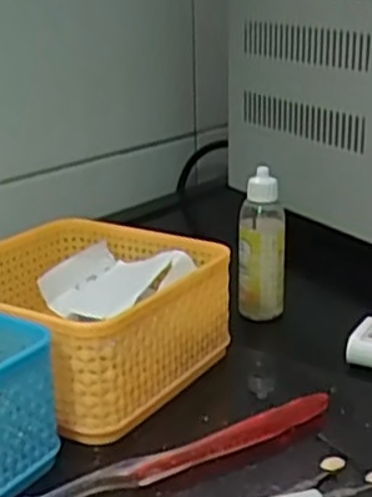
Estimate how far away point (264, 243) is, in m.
0.54
